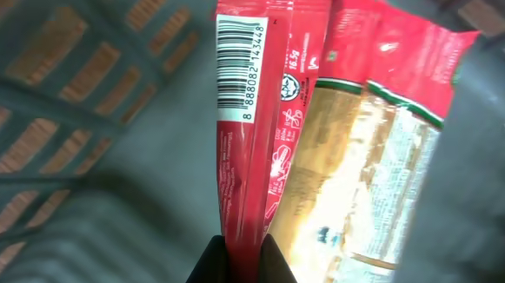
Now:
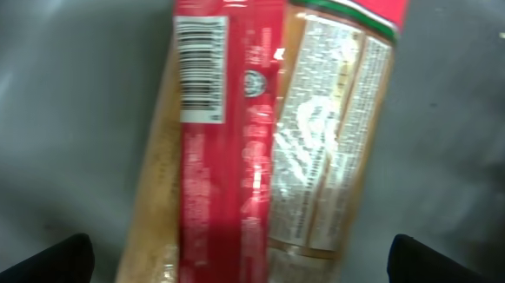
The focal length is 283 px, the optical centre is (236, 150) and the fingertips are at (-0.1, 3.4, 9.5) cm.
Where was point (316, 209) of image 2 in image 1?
[390, 235]
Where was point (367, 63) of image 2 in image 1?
[426, 143]
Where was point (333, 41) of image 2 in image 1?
[408, 131]
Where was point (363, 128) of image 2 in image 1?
[419, 184]
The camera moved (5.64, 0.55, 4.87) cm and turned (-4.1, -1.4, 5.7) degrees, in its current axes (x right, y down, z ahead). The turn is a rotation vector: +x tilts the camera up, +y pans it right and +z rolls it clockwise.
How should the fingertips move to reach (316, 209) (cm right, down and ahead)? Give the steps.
Same point in image 1: (390, 235)
Lens distortion: small
Without the rotation = (390, 235) rotated by (4.1, 1.4, -5.7) degrees = (403, 199)
Parallax in x = 403 - 316 = 87 px
Pixels from centre = 403 - 236 = 167 px
Depth = (focal length * move right - pixels from centre * move ahead) / parallax = (283 * 5.64 - 167 * 4.87) / 87 = (1596.12 - 813.29) / 87 = 782.83 / 87 = 9.0 cm
Right of the camera = (x - centre x) * depth / focal length = (316 - 236) * 9.0 / 283 = 2.5 cm
Down from the camera = (y - centre y) * depth / focal length = (209 - 150) * 9.0 / 283 = 1.9 cm
From the fingertips = (right, down, depth) - fingertips = (2.5, 1.9, 9.0) - (-0.1, 3.4, 9.5) = (2.6, -1.5, -0.5) cm
Would closing now pinch that exact spot? maybe
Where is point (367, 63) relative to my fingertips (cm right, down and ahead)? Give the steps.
Same point in image 1: (426, 143)
Lens distortion: small
Without the rotation = (426, 143) rotated by (4.1, 1.4, -5.7) degrees = (435, 103)
Parallax in x = 435 - 367 = 68 px
Pixels from centre = 435 - 236 = 199 px
Depth = (focal length * move right - pixels from centre * move ahead) / parallax = (283 * 5.64 - 199 * 4.87) / 68 = (1596.12 - 969.13) / 68 = 626.99 / 68 = 9.2 cm
Right of the camera = (x - centre x) * depth / focal length = (367 - 236) * 9.2 / 283 = 4.3 cm
Down from the camera = (y - centre y) * depth / focal length = (63 - 150) * 9.2 / 283 = -2.8 cm
From the fingertips = (right, down, depth) - fingertips = (4.3, -2.8, 9.2) - (-0.1, 3.4, 9.5) = (4.4, -6.2, -0.3) cm
Would closing now pinch that exact spot? no
